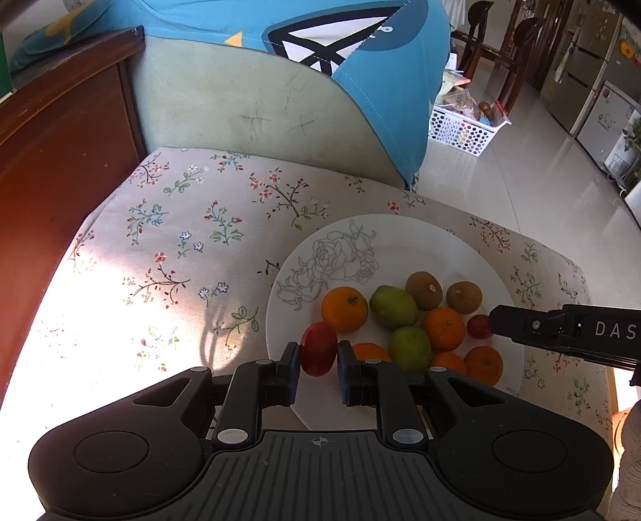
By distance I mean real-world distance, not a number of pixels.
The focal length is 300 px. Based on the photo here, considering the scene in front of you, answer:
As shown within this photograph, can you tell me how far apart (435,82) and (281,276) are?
0.218m

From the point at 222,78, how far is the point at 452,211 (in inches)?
10.63

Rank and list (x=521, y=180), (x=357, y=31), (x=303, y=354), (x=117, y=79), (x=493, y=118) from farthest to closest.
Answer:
(x=521, y=180)
(x=493, y=118)
(x=117, y=79)
(x=357, y=31)
(x=303, y=354)

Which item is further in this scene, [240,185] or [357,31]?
[240,185]

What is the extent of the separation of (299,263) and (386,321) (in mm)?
76

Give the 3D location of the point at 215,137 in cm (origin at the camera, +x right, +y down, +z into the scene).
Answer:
(-11.6, -15.3, 28.9)

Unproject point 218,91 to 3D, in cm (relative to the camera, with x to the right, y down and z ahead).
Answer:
(-10.2, -18.4, 24.3)

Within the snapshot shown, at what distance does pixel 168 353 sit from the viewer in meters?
0.188

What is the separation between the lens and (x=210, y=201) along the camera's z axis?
0.265 m

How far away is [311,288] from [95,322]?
0.586 feet

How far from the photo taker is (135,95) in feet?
0.814

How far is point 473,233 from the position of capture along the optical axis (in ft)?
0.919

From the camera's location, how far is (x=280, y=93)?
0.240 metres

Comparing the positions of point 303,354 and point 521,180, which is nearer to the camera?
point 303,354

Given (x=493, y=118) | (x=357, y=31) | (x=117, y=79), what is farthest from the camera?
(x=493, y=118)

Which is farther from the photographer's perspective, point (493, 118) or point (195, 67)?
point (493, 118)

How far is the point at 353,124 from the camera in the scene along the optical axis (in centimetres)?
25.1

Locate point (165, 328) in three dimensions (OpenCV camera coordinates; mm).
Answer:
(-115, 37, 197)

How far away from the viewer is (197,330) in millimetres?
200

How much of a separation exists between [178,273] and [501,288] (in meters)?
0.275

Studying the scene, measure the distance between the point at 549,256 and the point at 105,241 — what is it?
48.3 cm

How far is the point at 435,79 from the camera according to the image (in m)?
0.211

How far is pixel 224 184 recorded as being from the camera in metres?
0.276
